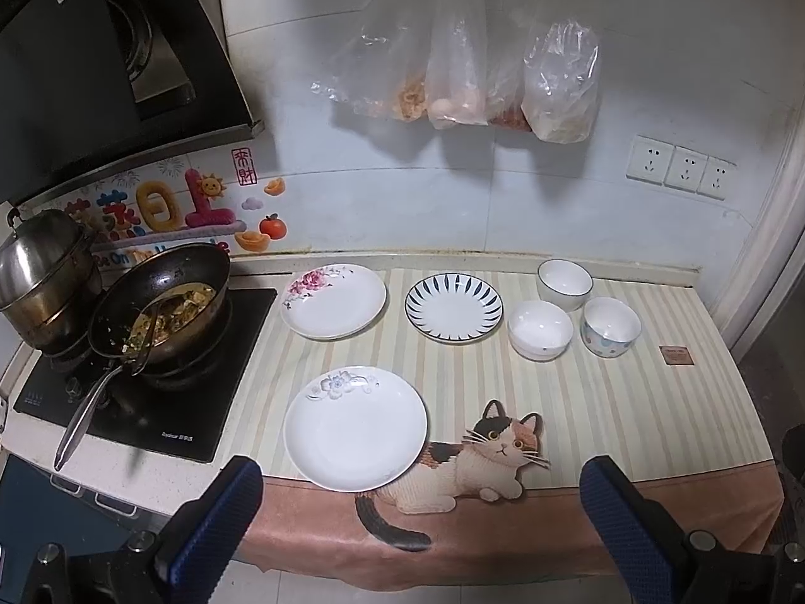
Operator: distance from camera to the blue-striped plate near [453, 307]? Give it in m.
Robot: 0.75
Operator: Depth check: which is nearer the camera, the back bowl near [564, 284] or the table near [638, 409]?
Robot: table
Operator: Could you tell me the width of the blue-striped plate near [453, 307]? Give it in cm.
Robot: 19
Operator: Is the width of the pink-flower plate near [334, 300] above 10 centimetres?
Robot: Yes
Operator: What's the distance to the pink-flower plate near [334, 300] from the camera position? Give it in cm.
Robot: 78
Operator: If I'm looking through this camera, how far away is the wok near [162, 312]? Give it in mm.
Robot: 654
